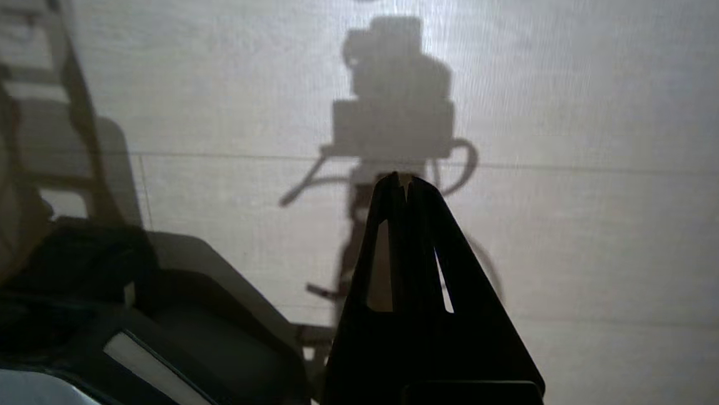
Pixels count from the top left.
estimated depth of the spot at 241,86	0.436 m
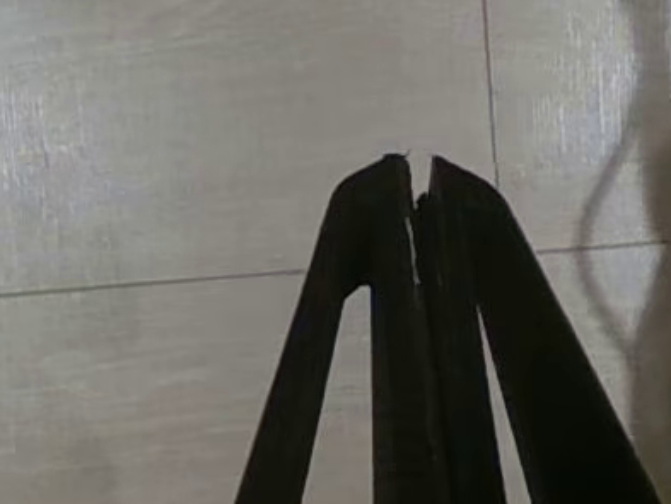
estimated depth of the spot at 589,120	0.535 m
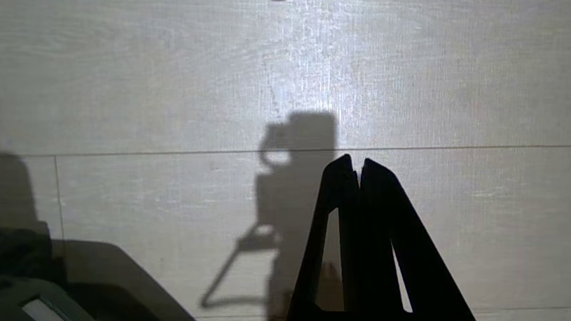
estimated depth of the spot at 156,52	0.515 m
